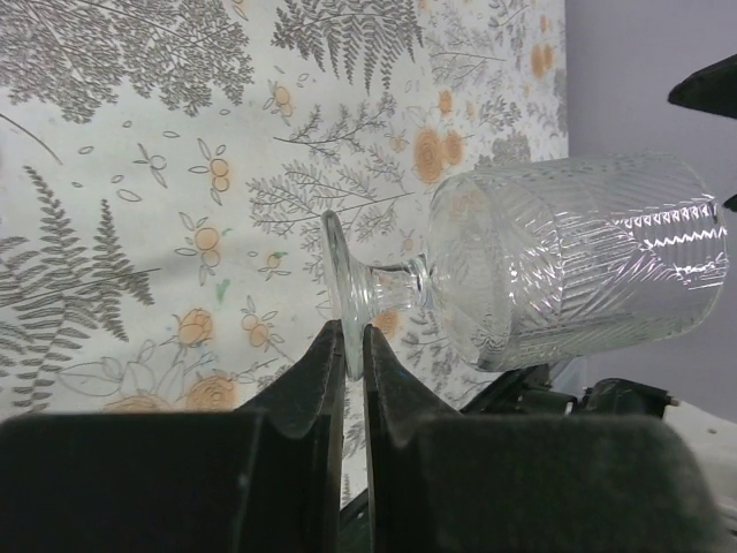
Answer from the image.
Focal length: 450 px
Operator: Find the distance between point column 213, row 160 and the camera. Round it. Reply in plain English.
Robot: Relative to the camera, point column 213, row 160 sits at a depth of 0.22 meters.
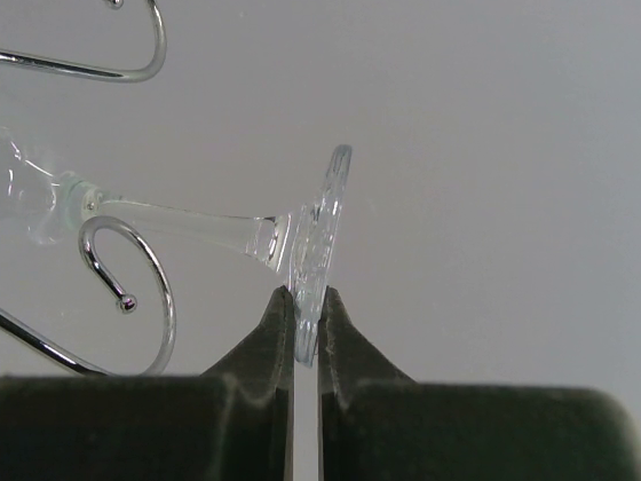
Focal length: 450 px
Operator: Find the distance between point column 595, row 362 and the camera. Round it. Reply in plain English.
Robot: Relative to the camera, point column 595, row 362 sits at a depth of 0.35 meters.
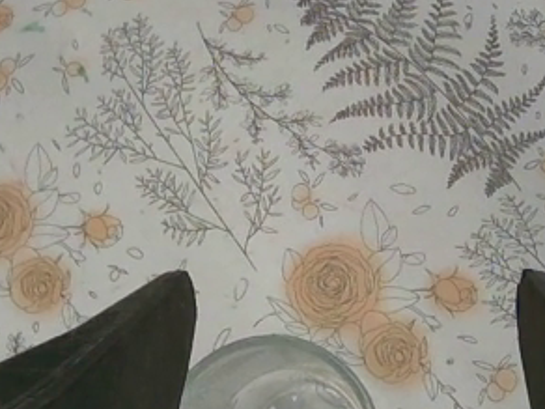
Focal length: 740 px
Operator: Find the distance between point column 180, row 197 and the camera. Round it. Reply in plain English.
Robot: Relative to the camera, point column 180, row 197 sits at a depth of 0.37 meters.
